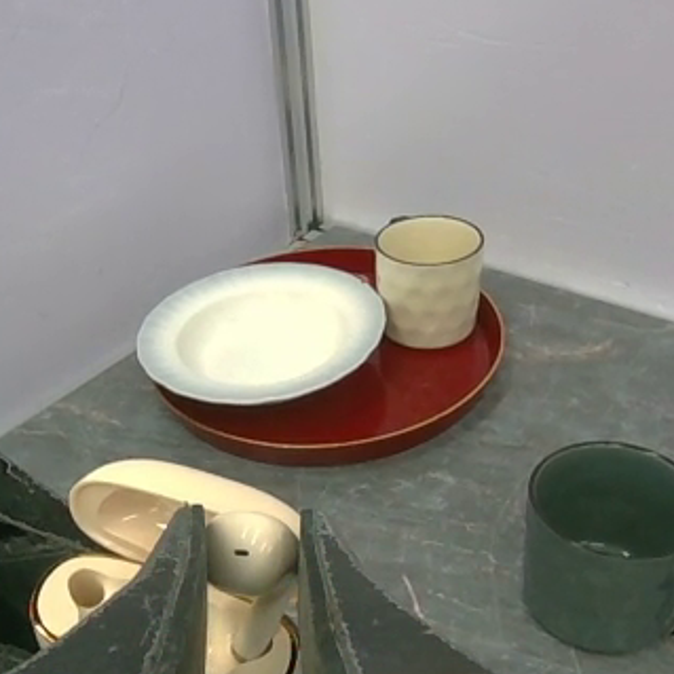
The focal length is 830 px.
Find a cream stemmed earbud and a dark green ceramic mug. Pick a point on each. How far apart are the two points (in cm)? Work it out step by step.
Cream stemmed earbud: at (252, 546), depth ~ 14.4 cm
Dark green ceramic mug: at (618, 518), depth ~ 48.8 cm
Offset in the image plane ~ 21.4 cm
Depth offset = 48.8 - 14.4 = 34.4 cm
Straight-line distance = sqrt(offset in the image plane**2 + depth offset**2) = sqrt(21.4**2 + 34.4**2) = 40.5 cm
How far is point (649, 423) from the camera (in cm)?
60.9
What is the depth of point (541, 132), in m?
0.74
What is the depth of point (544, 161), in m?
0.75
